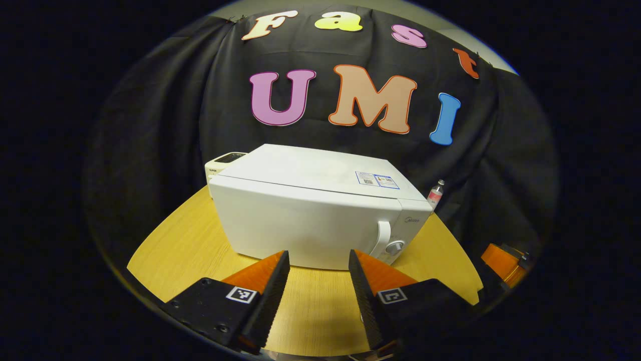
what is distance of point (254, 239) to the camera 27.5 cm.
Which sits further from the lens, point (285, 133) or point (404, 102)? Point (285, 133) is farther.
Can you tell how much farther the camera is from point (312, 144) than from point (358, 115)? My estimate is 9.8 cm.
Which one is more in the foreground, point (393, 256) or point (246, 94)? The nearer one is point (393, 256).
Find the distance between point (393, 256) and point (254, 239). Somewhere around 28.4 cm.
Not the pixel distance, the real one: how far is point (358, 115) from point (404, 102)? roughly 21.4 cm
